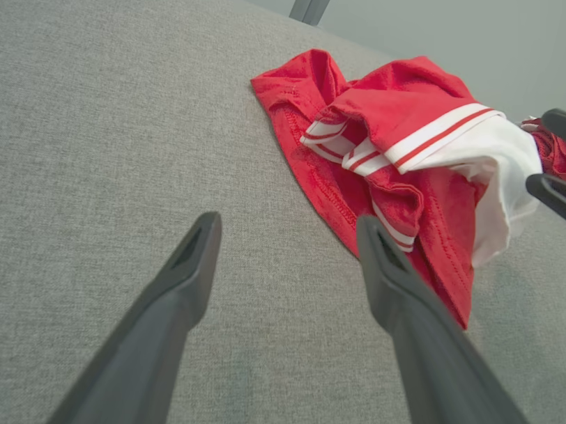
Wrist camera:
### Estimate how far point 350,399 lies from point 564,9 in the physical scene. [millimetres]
Best guess: 980 millimetres.

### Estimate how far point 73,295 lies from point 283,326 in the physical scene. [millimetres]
Best guess: 100 millimetres.

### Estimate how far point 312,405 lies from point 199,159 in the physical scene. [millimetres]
Best guess: 149 millimetres.

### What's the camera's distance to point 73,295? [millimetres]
Its depth is about 145 millimetres.

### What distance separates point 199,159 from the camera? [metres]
About 0.207 metres from the camera.

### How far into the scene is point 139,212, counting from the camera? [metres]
About 0.175 metres.

